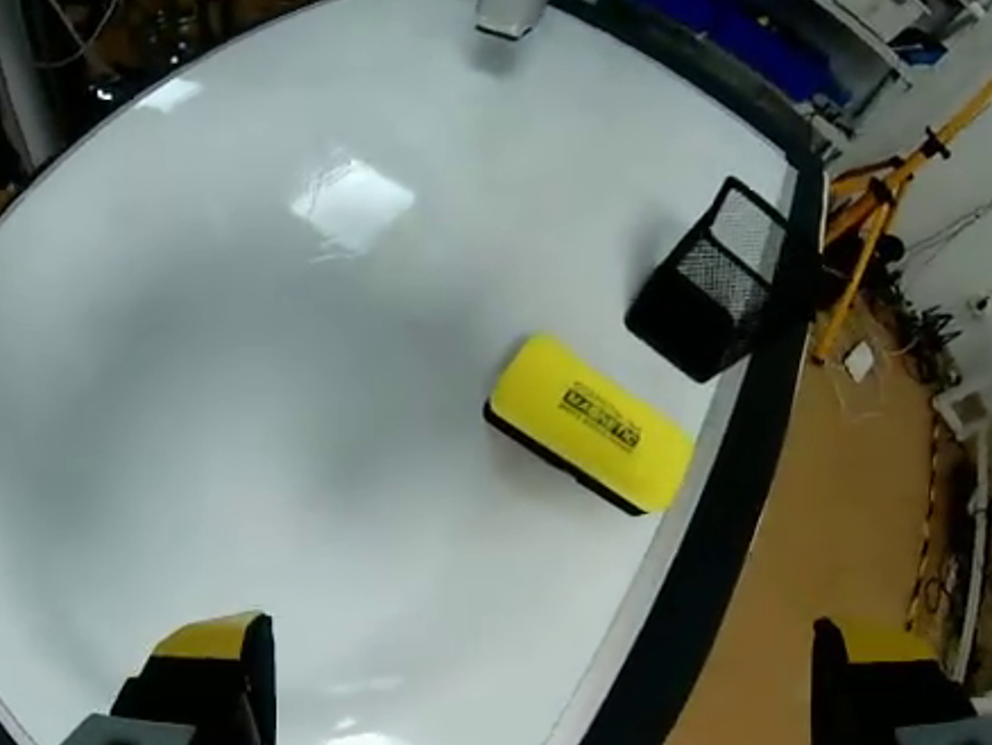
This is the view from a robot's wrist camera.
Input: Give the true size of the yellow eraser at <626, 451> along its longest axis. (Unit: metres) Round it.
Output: Approx. 0.11 m.
